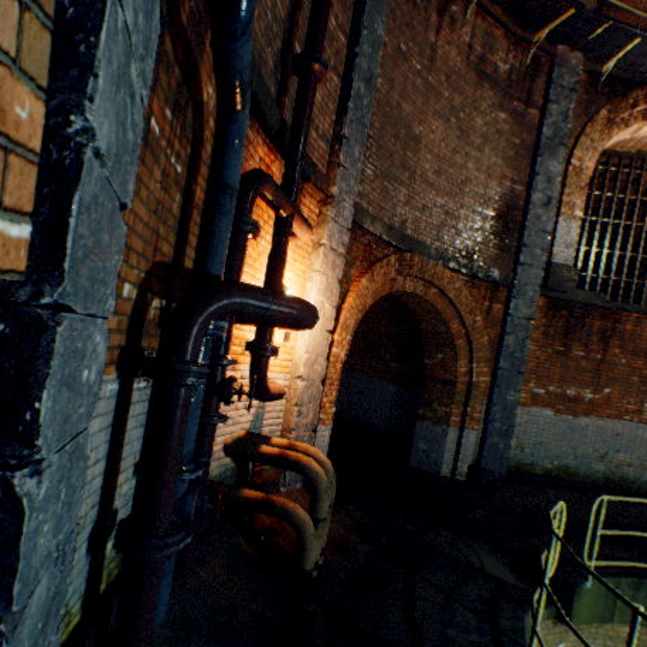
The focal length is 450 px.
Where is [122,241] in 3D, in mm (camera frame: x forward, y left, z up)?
(1662, 729, 289)

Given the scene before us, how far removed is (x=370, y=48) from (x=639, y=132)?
8.04 m

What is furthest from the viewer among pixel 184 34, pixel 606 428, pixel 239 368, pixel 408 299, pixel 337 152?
pixel 606 428

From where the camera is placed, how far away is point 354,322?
756 cm

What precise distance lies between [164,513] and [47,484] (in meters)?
1.57

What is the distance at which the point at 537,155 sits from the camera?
10178 millimetres

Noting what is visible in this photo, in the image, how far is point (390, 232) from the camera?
8141 mm

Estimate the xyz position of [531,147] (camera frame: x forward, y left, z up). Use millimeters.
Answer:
(10322, -4492, 3734)

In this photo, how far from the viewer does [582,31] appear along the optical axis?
389 inches

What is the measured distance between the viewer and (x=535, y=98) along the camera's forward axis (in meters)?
10.4

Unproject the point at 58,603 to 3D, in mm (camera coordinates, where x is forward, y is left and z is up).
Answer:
(1482, 930, -986)

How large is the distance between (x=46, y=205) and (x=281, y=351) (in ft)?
16.8

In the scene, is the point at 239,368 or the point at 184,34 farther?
the point at 239,368

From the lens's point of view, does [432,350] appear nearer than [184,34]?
No

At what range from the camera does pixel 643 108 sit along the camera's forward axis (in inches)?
424

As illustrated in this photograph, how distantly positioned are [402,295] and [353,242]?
2.32 metres

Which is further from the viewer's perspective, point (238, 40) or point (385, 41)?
point (385, 41)

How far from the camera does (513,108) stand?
10134 millimetres

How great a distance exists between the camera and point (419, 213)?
8856 millimetres

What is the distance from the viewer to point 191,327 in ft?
8.52

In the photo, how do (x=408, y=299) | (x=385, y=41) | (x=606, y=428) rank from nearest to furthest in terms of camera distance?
(x=385, y=41), (x=408, y=299), (x=606, y=428)

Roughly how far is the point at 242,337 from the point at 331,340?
91.0 inches

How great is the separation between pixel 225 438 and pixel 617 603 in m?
6.42
